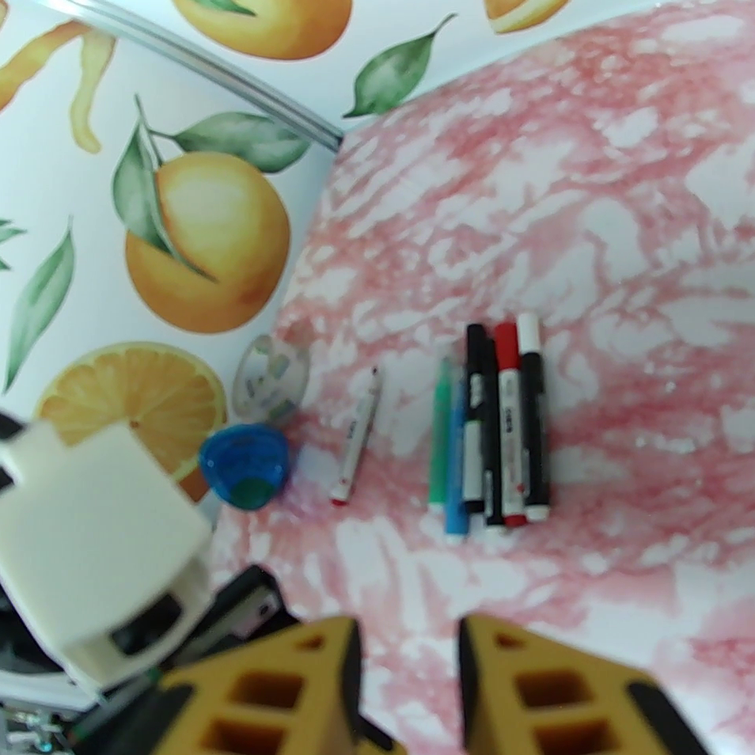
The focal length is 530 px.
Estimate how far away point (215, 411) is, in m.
0.747
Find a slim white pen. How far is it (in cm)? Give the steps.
Pixel: (354, 442)
Opposite edges: (337, 504), (378, 369)
Span in pixels = √((378 − 337)² + (504 − 369)²) = 141 px
Actual span ≈ 13.0 cm
Distance = focal length × actual span ÷ span in pixels = 530 × 13.0 ÷ 141 = 48.9 cm
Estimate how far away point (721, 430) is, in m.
0.250
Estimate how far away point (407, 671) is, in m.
0.355
